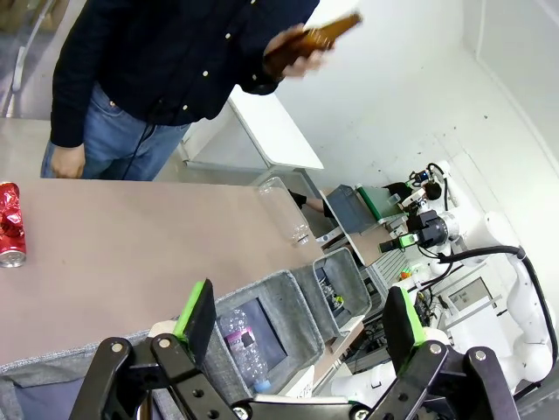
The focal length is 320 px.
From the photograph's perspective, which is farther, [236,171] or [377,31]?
[236,171]

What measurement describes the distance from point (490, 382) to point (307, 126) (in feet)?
10.282

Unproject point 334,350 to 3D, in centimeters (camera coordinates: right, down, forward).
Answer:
(15.6, 38.6, 83.8)

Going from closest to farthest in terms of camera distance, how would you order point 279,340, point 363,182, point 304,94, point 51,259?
point 51,259
point 279,340
point 304,94
point 363,182

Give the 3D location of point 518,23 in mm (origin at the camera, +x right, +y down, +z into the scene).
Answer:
(1986, -1588, 1722)

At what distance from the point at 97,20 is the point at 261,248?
693 mm

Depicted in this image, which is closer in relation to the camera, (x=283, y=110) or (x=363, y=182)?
(x=283, y=110)

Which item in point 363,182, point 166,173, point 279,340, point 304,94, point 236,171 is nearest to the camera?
point 279,340

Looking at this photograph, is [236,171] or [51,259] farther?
[236,171]

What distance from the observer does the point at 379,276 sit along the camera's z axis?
1.821 metres

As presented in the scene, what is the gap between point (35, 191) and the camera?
1.475 ft

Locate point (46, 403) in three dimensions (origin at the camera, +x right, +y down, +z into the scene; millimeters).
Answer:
(-313, 254, 286)

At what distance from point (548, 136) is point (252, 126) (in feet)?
9.662

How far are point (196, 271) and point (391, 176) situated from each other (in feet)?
9.782

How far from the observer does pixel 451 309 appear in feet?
7.538

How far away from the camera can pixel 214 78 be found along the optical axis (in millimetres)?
647

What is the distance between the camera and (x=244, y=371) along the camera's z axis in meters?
0.580

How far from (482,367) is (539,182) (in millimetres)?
3404

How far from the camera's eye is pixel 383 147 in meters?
3.288

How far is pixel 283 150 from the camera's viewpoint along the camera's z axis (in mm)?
1437

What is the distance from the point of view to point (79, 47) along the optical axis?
44.9cm

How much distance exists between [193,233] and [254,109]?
93.1 cm

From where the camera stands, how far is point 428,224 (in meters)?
0.738
